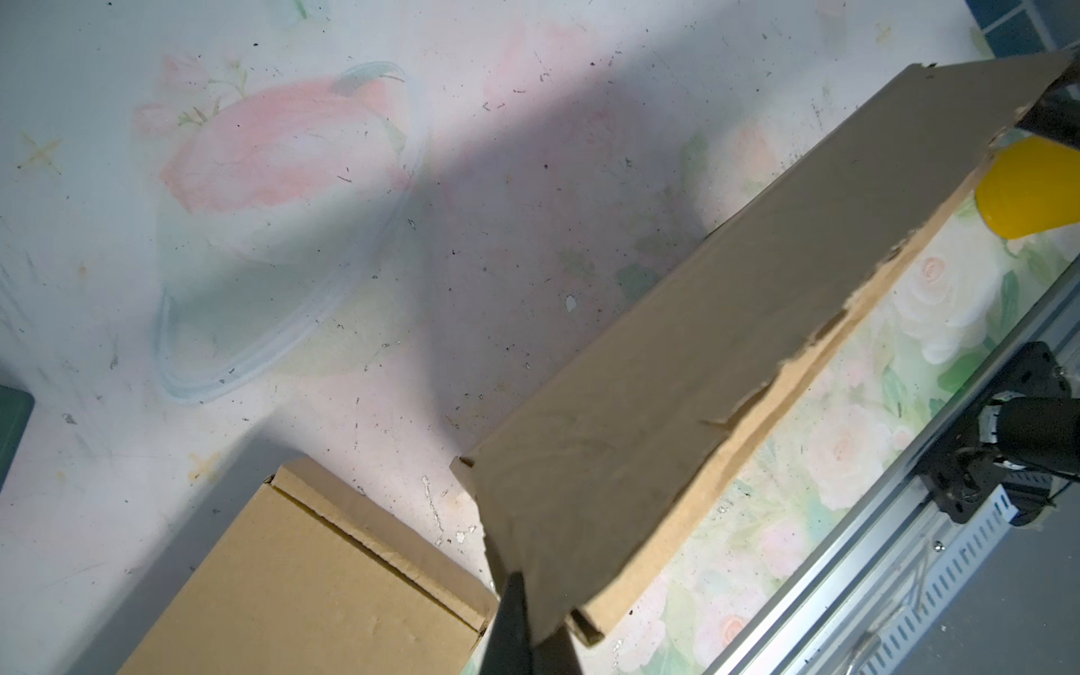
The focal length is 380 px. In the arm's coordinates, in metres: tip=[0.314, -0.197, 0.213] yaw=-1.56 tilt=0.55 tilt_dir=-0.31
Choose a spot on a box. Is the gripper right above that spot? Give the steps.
Box: pixel (320, 589)
Going straight down, the gripper lands at: (470, 454)
Gap right in the image: about -0.091 m
Gap up in the image: about -0.063 m
Image right, in the arm's axes = (cos(yaw), sin(yaw)) = (cos(-1.56), sin(-1.56)) = (0.011, -1.000)
Image up, in the arm's axes = (-sin(yaw), cos(yaw)) = (1.000, 0.011)
Move = gap right * image right + gap up * image up = -0.091 * (0.011, -1.000) + (-0.063) * (1.000, 0.011) = (-0.064, 0.090) m
Goal = tip + move = (0.314, -0.197) + (-0.064, 0.090) = (0.250, -0.107) m
Length of the move = sqrt((-0.064)^2 + 0.090^2) = 0.110 m
Lined up (within 0.02 m)? 0.110 >= 0.02, so no
